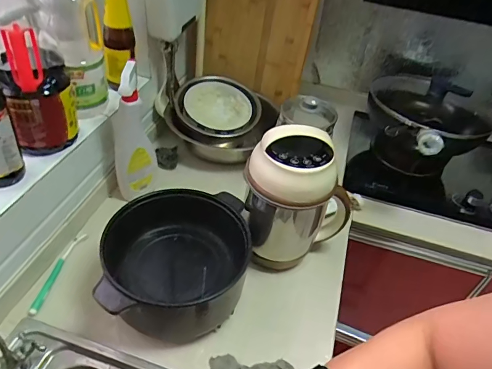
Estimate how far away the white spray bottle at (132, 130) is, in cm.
84.4
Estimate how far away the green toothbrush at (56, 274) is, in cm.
75.0
